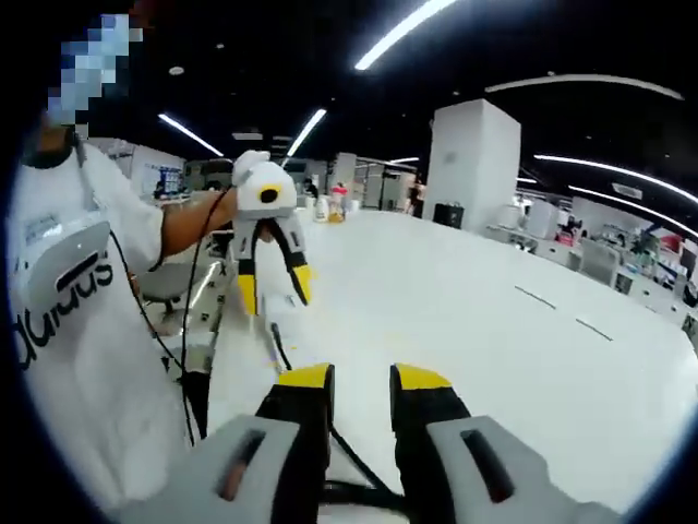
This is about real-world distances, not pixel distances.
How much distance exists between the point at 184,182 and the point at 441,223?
6.611m

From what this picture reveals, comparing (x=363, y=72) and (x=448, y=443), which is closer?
(x=448, y=443)

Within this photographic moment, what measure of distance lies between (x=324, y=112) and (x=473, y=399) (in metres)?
4.946

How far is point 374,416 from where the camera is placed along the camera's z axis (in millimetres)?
154

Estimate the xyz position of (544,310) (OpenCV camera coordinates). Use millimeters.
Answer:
(365, 88, 344)

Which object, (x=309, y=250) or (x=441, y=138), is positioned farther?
(x=441, y=138)

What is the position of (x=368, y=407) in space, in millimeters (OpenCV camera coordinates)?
(5, 115, 162)

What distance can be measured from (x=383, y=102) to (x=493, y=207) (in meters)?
2.598

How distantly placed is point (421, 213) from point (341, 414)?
12.674 ft

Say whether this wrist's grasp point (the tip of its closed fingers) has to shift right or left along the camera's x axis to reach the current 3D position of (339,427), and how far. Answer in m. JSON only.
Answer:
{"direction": "left", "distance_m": 0.028}

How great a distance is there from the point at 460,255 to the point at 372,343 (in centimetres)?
57.4

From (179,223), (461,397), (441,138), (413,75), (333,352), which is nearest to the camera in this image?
(461,397)

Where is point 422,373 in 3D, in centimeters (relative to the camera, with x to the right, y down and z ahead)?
(2.7, 4.8, 9.3)

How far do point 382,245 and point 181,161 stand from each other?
23.011 feet

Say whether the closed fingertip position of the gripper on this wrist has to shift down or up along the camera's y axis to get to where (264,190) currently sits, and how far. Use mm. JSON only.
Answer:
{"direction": "up", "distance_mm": 145}

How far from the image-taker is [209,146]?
4574mm

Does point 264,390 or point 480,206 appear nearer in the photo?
point 264,390

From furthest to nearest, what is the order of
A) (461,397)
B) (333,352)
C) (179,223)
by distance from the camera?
(179,223) → (333,352) → (461,397)

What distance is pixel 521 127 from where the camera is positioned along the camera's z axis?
2.744 m

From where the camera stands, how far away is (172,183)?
4459mm

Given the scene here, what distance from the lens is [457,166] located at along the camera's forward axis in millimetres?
2846

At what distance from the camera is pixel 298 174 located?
5.925 m

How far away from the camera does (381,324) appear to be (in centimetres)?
28.9

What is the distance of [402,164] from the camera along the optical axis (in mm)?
5878

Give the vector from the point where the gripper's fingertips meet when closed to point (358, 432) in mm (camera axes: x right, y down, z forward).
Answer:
(-14, 68, 10)

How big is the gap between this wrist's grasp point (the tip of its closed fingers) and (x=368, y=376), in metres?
0.087

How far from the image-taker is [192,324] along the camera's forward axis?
4.100ft
